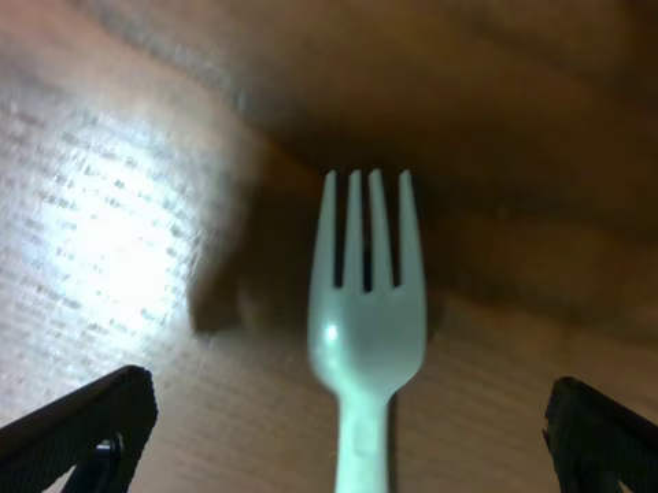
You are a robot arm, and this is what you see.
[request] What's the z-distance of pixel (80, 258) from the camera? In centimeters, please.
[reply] Around 10.7cm
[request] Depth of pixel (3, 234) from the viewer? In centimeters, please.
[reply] Around 10.5cm
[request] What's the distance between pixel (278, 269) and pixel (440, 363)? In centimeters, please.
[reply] Around 4.9cm
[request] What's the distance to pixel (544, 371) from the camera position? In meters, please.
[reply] Around 0.114m
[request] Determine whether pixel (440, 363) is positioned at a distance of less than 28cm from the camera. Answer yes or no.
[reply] Yes
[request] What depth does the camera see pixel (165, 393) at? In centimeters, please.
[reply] Around 12.3cm
